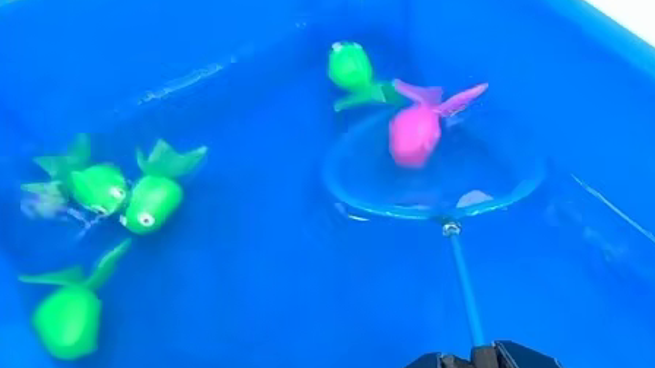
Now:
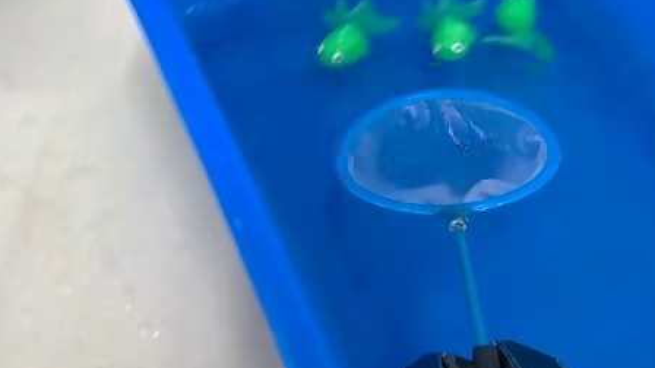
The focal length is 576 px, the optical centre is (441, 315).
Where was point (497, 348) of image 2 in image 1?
on the gripper
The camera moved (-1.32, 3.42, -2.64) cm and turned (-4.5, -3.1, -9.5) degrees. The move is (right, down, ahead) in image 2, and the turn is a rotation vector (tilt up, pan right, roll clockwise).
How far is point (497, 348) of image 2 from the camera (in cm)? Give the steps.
Same point in image 1: it moves with the camera, so can't triangulate
Depth ≈ 8.6 cm
